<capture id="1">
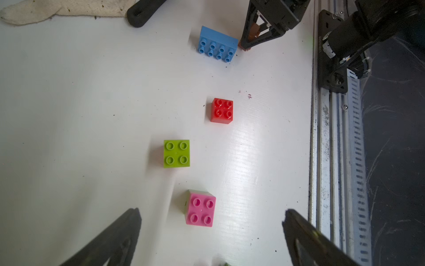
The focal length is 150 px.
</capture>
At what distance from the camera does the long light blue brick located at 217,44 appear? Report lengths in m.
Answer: 0.244 m
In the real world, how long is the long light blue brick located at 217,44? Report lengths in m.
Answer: 0.062 m
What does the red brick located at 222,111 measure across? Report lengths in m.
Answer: 0.034 m
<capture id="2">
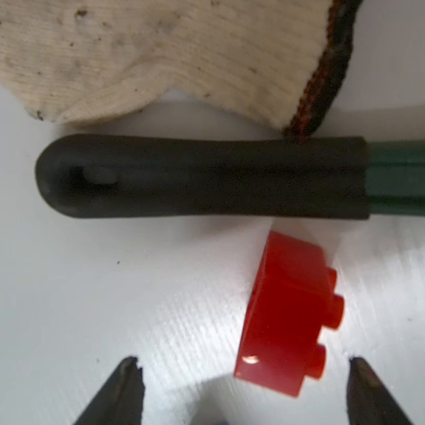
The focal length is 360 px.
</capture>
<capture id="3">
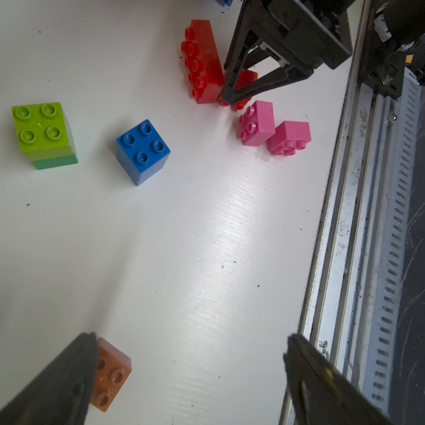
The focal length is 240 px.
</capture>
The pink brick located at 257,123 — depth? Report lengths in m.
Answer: 0.235 m
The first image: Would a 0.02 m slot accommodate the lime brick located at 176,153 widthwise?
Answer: No
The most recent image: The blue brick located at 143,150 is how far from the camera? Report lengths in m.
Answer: 0.189 m
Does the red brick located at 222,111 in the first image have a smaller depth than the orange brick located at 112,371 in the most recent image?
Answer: No
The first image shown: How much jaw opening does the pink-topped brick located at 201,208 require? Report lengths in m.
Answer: 0.034 m
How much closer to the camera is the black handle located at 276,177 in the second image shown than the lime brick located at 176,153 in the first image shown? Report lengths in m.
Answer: 0.079 m
